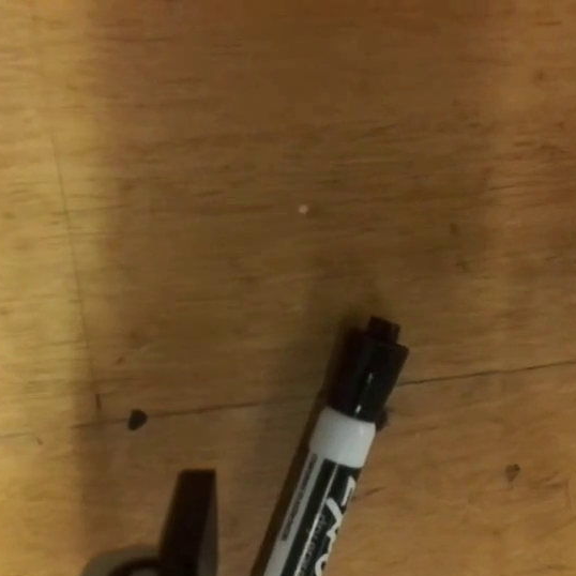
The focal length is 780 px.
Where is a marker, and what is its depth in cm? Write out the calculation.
Location: (330, 476)
Endpoints: (295, 458), (357, 481)
Apparent size = sqrt((357 - 295)^2 + (481 - 458)^2) = 66 px
Actual size ≈ 1.9 cm
Distance from the camera = focal length * actual size / apparent size = 780 * 1.9 / 66 = 22.5 cm
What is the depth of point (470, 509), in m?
0.248
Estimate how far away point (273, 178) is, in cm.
21.9
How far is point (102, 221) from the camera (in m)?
0.216
